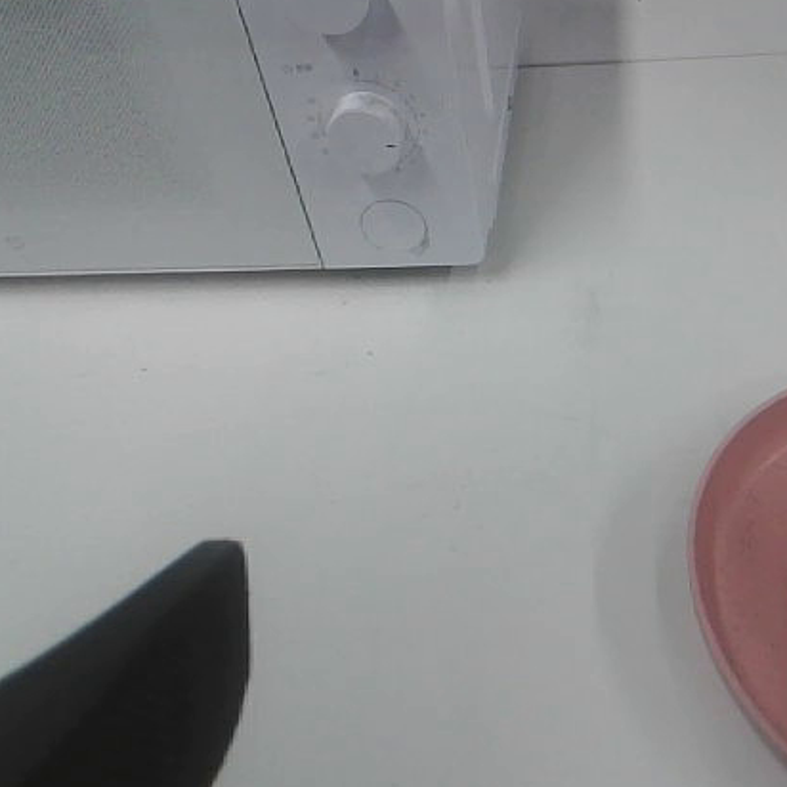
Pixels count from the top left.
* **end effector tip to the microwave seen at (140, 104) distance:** 16.4 inches
